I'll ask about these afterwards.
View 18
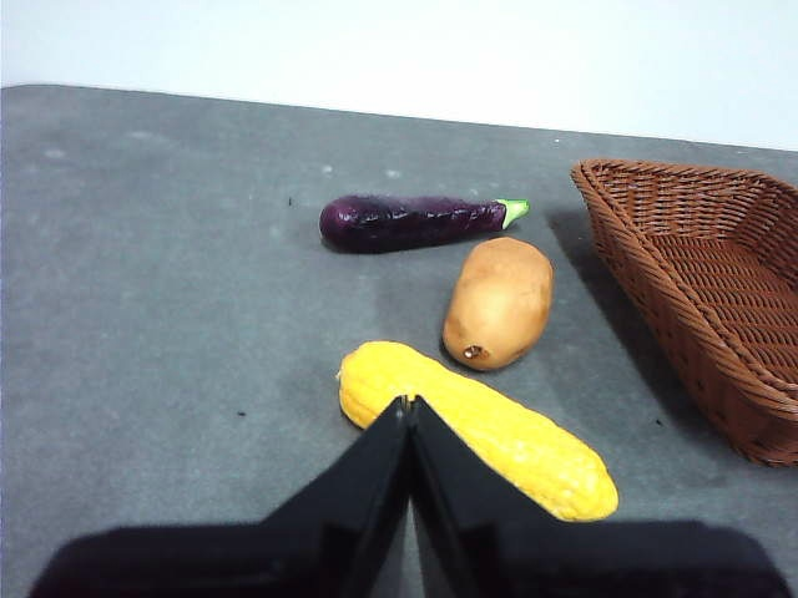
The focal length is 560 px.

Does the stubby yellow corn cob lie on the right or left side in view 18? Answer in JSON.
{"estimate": "right"}
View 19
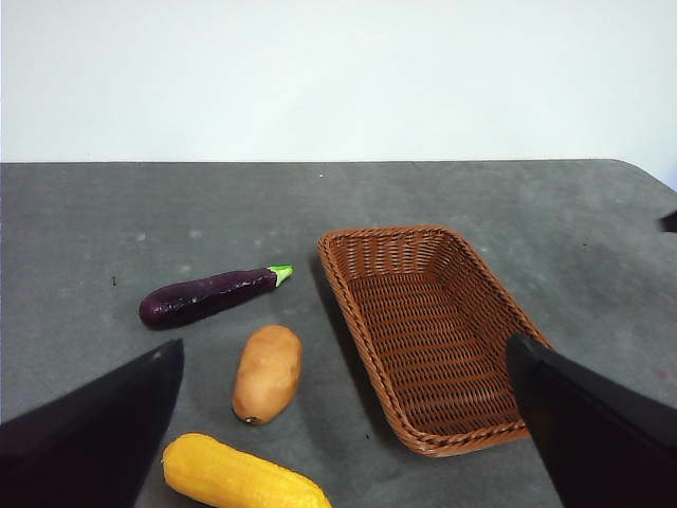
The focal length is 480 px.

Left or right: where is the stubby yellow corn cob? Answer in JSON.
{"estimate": "left"}
